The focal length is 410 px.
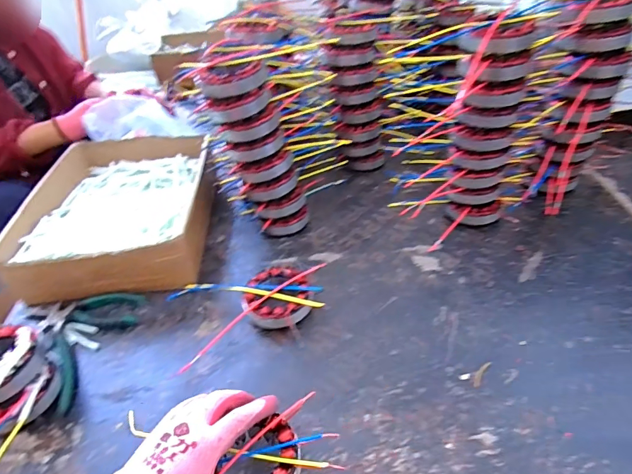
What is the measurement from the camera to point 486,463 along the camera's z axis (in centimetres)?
37.2

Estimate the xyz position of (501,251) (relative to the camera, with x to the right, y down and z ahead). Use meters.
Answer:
(0.269, 0.021, 0.581)

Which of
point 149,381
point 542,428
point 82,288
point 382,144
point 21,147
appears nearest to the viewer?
point 542,428

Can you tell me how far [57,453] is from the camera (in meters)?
0.42

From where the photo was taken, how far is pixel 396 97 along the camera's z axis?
0.56 meters

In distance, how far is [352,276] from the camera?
22.61 inches

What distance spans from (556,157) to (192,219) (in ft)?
1.78

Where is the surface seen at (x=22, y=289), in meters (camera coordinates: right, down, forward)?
(-0.382, 0.068, 0.549)

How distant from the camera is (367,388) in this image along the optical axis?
17.36 inches

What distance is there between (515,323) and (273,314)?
0.29 meters

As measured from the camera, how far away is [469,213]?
623 mm

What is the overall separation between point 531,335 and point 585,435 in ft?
0.38

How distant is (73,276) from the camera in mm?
542

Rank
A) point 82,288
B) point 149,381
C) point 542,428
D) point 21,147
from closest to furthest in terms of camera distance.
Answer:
1. point 542,428
2. point 149,381
3. point 82,288
4. point 21,147

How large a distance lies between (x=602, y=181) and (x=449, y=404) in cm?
50.4

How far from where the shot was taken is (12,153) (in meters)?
0.86

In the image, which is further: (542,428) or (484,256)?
(484,256)

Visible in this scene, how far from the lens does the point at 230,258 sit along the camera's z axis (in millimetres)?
626

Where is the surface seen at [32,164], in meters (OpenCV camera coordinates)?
(-0.597, -0.154, 0.888)

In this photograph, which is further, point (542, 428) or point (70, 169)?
point (70, 169)

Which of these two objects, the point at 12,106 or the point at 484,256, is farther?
the point at 12,106

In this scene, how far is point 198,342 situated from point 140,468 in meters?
0.21

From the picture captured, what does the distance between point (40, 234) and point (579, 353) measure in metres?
0.70
